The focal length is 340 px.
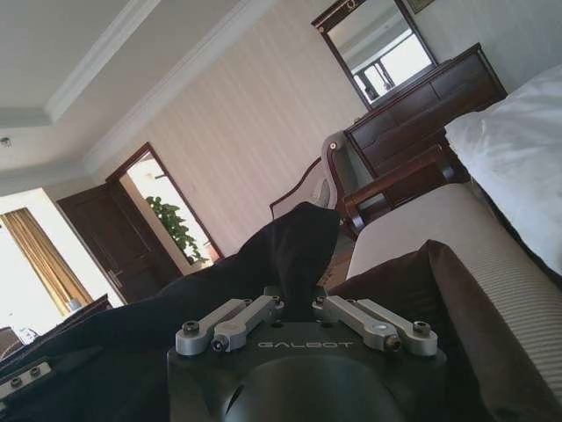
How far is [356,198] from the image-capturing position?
156.8 centimetres

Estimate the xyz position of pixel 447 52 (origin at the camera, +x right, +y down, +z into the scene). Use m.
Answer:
(1.457, -1.381, 2.906)

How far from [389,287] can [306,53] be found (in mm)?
3255

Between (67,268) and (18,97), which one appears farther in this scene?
(67,268)

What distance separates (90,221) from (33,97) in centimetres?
144.6

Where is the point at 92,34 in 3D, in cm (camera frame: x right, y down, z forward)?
(-141.8, -138.4, 262.6)

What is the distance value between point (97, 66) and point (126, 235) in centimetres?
200.5

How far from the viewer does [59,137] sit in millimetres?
3496

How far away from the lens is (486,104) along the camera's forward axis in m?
2.504

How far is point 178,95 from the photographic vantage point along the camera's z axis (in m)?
3.766

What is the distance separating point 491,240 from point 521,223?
400mm

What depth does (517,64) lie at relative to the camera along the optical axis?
2.774 m

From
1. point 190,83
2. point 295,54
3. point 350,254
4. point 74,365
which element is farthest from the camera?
point 190,83

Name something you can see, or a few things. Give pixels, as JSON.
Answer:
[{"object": "fabric", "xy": [281, 255]}]

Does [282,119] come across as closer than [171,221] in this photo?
Yes

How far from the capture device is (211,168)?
388.3 centimetres

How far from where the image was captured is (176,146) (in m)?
3.944

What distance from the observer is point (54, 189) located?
3890 mm
